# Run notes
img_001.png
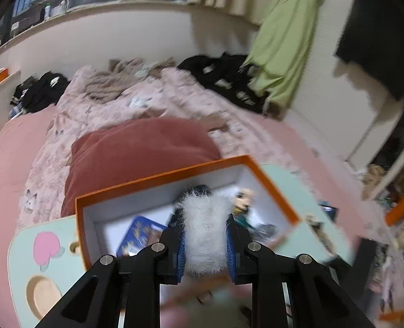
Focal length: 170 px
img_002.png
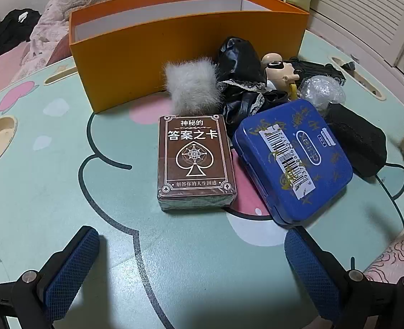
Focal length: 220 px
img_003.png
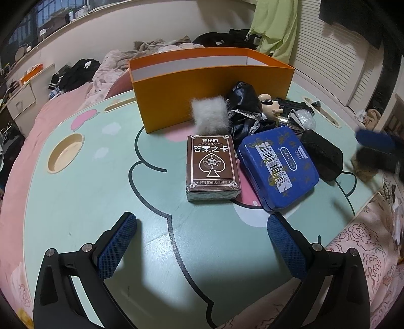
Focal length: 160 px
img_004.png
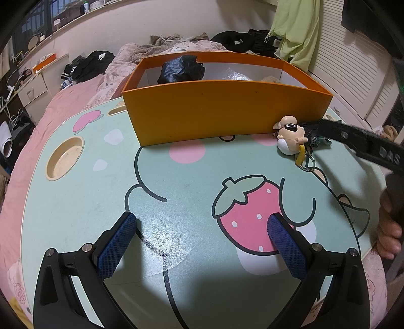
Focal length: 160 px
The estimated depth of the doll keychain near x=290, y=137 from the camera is 138 mm.
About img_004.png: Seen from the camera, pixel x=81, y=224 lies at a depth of 105 mm.
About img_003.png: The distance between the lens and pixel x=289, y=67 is 173 mm.
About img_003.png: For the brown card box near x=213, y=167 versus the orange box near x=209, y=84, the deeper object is the orange box.
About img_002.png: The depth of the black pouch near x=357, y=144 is 130 mm.
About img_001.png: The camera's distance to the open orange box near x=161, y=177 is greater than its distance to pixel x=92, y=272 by 155 mm.
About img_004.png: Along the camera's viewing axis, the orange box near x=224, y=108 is 139 mm out.
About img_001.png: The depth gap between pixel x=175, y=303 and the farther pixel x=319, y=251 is 82 mm.
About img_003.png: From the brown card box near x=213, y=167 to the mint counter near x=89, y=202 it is 127 mm.
